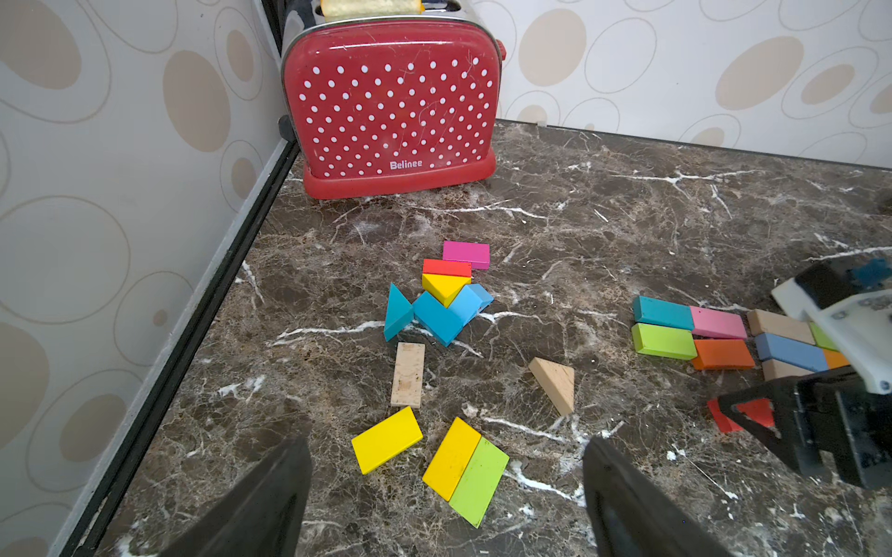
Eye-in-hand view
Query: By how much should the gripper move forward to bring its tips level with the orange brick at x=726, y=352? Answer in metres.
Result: ~0.211 metres
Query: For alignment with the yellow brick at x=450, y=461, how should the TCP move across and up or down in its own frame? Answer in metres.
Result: right by 0.008 metres, down by 0.181 metres
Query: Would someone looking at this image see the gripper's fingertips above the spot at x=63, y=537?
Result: yes
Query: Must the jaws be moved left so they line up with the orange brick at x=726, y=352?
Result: no
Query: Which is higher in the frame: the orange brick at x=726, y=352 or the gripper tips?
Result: the orange brick at x=726, y=352
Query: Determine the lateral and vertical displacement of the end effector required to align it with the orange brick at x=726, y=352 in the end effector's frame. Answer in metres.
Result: right by 0.317 metres, down by 0.138 metres
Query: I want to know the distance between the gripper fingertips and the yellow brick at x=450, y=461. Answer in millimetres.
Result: ~218 millimetres
